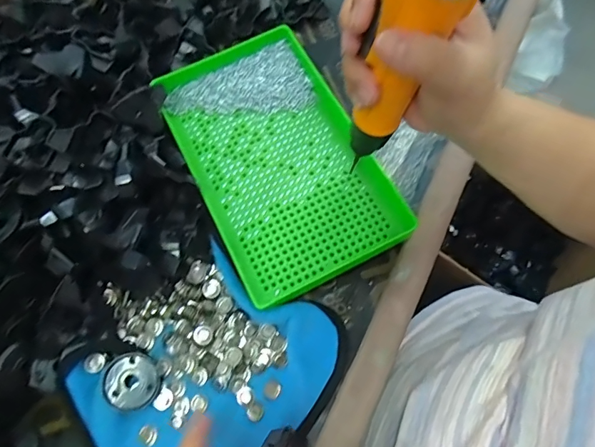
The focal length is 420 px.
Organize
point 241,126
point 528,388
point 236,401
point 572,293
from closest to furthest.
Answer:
point 528,388
point 572,293
point 236,401
point 241,126

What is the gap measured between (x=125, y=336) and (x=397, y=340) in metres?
0.223

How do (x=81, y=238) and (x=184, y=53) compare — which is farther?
(x=184, y=53)

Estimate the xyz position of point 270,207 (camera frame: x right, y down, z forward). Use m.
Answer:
(-0.025, -0.015, 0.381)

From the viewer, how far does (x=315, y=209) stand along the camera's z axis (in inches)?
14.96

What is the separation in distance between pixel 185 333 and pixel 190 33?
0.991ft

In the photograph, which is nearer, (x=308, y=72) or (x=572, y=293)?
(x=572, y=293)

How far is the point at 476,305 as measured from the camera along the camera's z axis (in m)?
0.459

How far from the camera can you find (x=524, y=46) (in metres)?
0.802

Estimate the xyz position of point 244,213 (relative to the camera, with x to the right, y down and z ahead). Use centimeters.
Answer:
(-4.8, -0.9, 38.1)

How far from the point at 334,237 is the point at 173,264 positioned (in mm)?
140

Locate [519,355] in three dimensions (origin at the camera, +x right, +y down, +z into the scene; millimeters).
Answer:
(161, 96, 306)

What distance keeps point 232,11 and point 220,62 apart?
74 mm

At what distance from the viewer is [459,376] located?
1.048 ft

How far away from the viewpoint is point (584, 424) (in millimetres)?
221

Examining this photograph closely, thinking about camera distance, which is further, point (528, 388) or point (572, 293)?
point (572, 293)

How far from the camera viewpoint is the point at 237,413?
33.2 cm

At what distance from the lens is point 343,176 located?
39.0 centimetres

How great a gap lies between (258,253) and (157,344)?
11.3 cm

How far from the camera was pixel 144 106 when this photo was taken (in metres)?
0.362

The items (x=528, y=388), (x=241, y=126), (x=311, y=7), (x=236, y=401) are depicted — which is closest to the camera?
(x=528, y=388)

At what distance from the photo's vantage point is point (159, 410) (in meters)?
0.333

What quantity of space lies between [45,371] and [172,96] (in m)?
0.266
